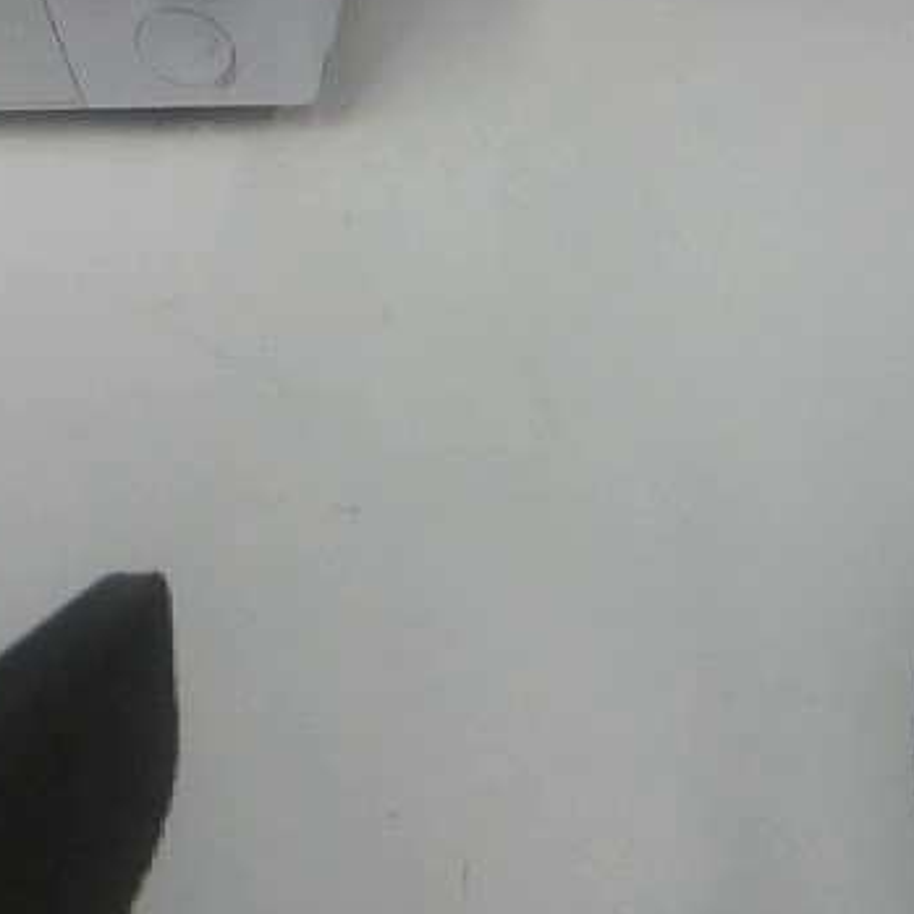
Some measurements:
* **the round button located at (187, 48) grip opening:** 3.5cm
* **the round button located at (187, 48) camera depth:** 49.9cm
